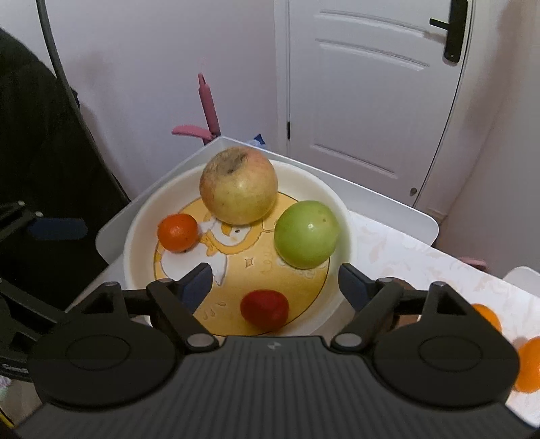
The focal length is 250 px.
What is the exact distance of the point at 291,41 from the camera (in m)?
0.971

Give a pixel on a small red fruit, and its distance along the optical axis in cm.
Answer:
(264, 310), 16.7 cm

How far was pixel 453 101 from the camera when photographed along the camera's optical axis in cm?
74.2

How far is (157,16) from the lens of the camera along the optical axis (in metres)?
0.506

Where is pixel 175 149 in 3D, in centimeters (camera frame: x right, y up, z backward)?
(-34.6, 21.4, -83.0)

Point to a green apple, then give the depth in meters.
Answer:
[305, 232], 0.188 meters

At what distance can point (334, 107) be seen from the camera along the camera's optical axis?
110.2 centimetres

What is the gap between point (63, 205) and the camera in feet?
1.268

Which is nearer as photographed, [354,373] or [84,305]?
[354,373]

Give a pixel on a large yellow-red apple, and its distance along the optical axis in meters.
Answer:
[238,186], 0.206 meters

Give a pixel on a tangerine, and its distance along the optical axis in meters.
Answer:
[178,232], 0.209 meters

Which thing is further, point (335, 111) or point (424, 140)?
point (335, 111)

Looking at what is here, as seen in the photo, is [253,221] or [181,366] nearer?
[181,366]

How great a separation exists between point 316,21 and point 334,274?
1086 mm

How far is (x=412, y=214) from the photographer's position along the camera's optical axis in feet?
0.712

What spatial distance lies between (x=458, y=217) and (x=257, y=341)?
1183 millimetres

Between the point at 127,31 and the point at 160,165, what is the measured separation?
0.472m

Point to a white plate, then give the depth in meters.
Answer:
(134, 243), 0.204 meters

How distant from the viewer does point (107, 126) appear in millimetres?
560

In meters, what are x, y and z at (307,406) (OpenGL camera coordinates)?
(0.007, -0.037, -0.037)

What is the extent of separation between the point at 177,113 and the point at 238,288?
0.744 metres

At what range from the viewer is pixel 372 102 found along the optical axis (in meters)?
0.977
